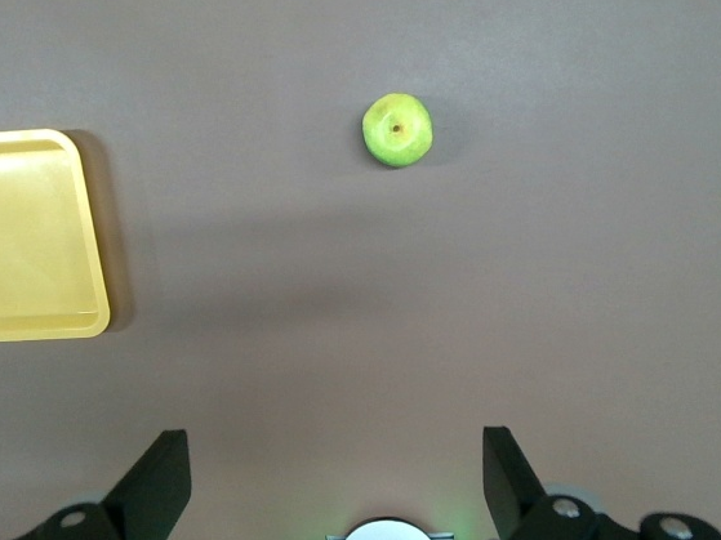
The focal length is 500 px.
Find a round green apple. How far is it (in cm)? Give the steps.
Position in the image: (396, 121)
Edges: (386, 96), (409, 164)
Size in pixels = √((409 - 386)² + (164 - 96)²) = 72 px
Real size ≈ 7.6 cm
Distance = focal length × real size / size in pixels = 500 × 7.6 / 72 = 52.8 cm
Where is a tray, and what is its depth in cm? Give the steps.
Position in the image: (26, 257)
Edges: (22, 132), (32, 338)
Size in pixels = √((32 - 22)² + (338 - 132)²) = 206 px
Real size ≈ 26.1 cm
Distance = focal length × real size / size in pixels = 500 × 26.1 / 206 = 63.3 cm
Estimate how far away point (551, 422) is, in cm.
67.3
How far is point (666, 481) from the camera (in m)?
0.687
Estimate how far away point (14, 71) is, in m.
0.596
